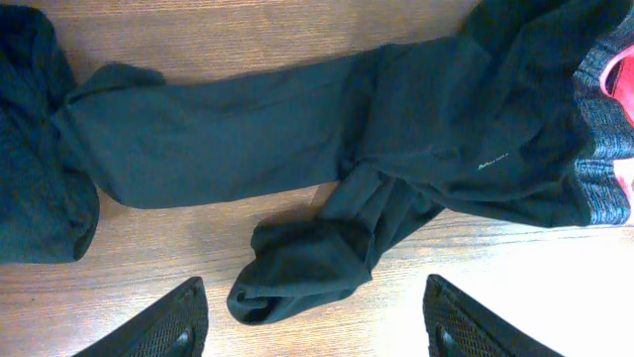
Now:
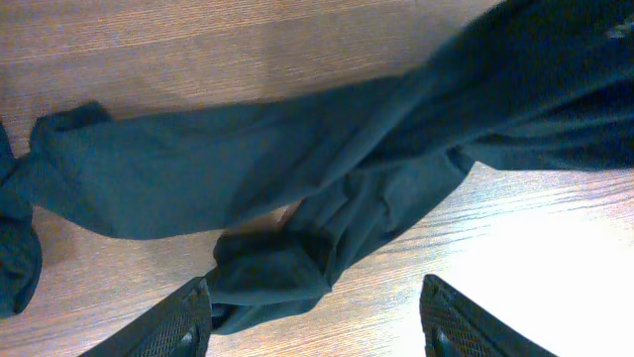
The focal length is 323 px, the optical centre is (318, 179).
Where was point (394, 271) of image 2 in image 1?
[438, 265]
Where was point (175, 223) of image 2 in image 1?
[226, 192]
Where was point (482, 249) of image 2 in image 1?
[530, 255]
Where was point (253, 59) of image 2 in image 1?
[319, 35]
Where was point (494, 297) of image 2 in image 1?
[536, 304]
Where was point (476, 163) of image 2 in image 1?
hidden
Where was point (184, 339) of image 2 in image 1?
on the gripper
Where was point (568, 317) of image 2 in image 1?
[611, 336]
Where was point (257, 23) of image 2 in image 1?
out of view
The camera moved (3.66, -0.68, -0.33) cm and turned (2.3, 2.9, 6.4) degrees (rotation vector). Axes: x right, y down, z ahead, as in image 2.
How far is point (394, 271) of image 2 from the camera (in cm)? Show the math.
In image 1: (438, 265)
Lens distortion: small
Corrected for the turn = (438, 265) rotated by (-2.3, -2.9, -6.4) degrees = (430, 264)
Disparity in x = 430 - 394 = 36 px
Pixels from centre = 430 - 318 = 112 px
Depth = (focal length * move right - pixels from centre * move ahead) / disparity = (323 * 3.66 - 112 * (-0.33)) / 36 = (1182.18 - (-36.96)) / 36 = 1219.14 / 36 = 33.9 cm
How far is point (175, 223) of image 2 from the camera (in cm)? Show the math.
In image 1: (226, 192)
Lens distortion: small
Corrected for the turn = (226, 192) rotated by (-2.3, -2.9, -6.4) degrees = (211, 217)
Disparity in x = 211 - 175 = 36 px
Pixels from centre = 211 - 318 = -107 px
Depth = (focal length * move right - pixels from centre * move ahead) / disparity = (323 * 3.66 - (-107) * (-0.33)) / 36 = (1182.18 - 35.31) / 36 = 1146.87 / 36 = 31.9 cm
